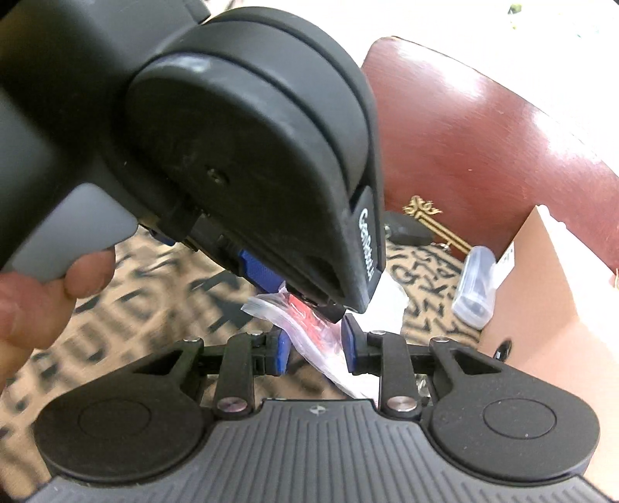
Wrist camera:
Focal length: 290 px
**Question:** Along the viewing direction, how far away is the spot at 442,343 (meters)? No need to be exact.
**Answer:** 0.09 m

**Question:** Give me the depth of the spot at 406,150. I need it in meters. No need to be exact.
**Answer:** 0.45 m

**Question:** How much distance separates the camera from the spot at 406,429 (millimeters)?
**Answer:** 49 mm

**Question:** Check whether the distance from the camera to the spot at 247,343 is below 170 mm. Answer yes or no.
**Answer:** yes

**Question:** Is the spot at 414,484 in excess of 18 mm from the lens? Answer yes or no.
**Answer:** yes

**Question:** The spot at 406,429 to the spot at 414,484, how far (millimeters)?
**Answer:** 15 mm

